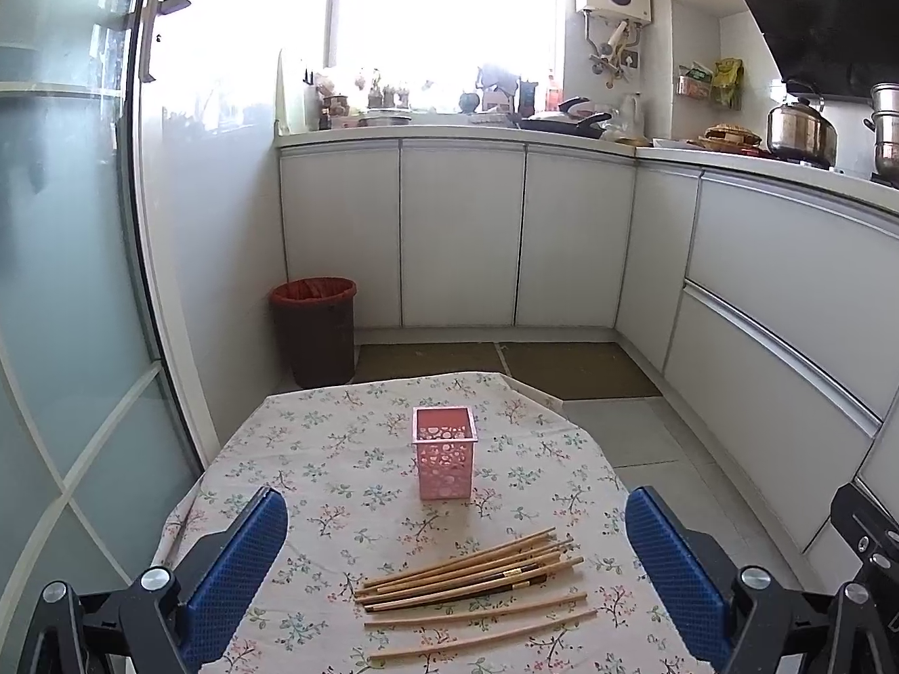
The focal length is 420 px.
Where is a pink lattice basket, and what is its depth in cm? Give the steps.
Position in the image: (442, 472)
Opposite edges: (443, 407), (446, 498)
Size in pixels = √((446 - 443)² + (498 - 407)²) = 91 px
Physical size ≈ 12.1 cm
Depth = focal length × physical size / size in pixels = 420 × 12.1 / 91 = 55.8 cm
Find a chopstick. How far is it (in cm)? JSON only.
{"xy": [532, 628], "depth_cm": 36.8}
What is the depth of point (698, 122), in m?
1.320
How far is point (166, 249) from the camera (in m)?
0.450
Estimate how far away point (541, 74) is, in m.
1.550
